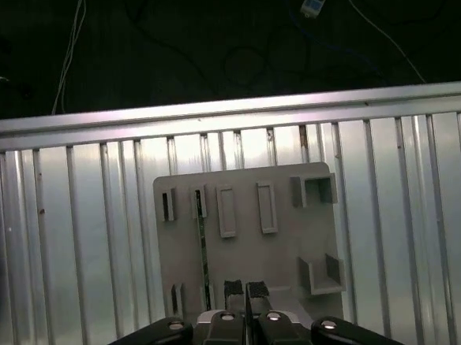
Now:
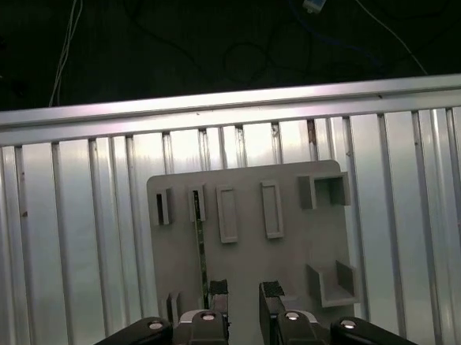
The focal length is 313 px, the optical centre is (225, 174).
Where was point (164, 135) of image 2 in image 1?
[169, 140]
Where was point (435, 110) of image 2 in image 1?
[416, 117]
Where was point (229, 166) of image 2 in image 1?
[228, 168]
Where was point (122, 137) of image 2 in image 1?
[131, 141]
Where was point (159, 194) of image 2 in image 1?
[164, 194]
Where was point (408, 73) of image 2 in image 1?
[403, 76]
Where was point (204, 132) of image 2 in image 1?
[205, 137]
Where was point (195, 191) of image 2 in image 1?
[197, 191]
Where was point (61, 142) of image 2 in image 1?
[74, 146]
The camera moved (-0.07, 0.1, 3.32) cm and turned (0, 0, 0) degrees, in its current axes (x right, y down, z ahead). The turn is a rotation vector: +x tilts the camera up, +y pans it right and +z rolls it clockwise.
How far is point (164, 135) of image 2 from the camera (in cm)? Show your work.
In image 1: (169, 140)
Lens distortion: small
With the camera's turn undone = (169, 140) rotated by (0, 0, 0) degrees = (169, 140)
Disparity in x = 169 − 164 = 5 px, too small to triangulate
Depth by eye ≈ 34.5 cm
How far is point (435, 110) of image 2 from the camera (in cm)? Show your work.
In image 1: (416, 117)
Lens distortion: small
With the camera's turn undone = (416, 117) rotated by (0, 0, 0) degrees = (416, 117)
Disparity in x = 416 − 435 = -19 px
Pixels from centre = 416 − 225 = 191 px
Depth = (focal length × move right − pixels from centre × move ahead) / disparity = (313 × (-0.07) − 191 × 3.32) / (-19) = (-21.91 − 634.12) / (-19) = -656.03 / (-19) = 34.5 cm
